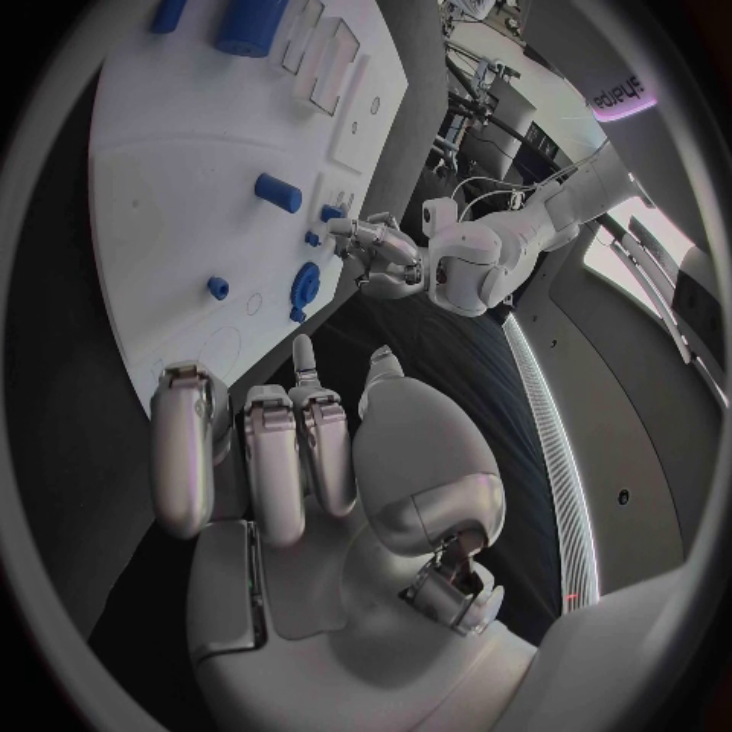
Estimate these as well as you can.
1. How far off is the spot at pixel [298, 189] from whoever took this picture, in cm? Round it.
12 cm.
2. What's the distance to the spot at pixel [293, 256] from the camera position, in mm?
234 mm.
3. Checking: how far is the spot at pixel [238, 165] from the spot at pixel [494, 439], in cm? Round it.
149 cm.
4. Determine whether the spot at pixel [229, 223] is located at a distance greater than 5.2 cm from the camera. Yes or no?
Yes.
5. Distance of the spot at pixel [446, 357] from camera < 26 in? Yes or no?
No.
